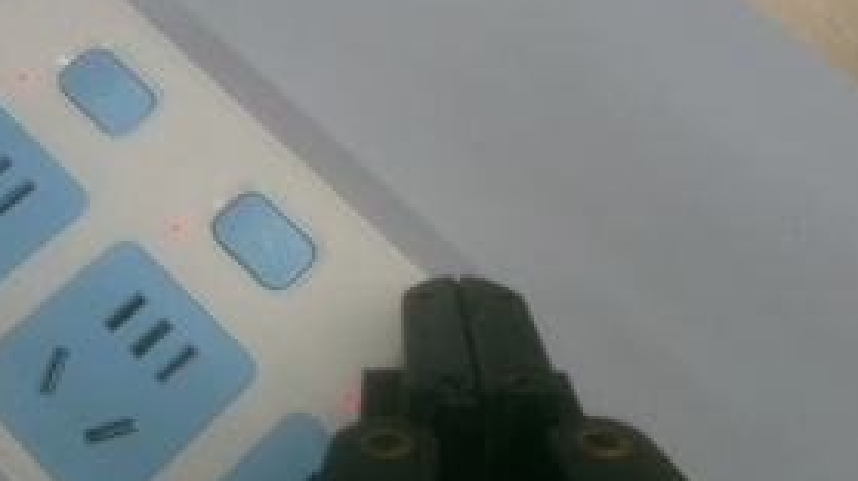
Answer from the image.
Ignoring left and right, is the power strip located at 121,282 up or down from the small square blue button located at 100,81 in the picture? down
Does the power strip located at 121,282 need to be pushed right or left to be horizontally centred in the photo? right
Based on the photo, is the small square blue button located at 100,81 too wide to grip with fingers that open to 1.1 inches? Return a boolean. false
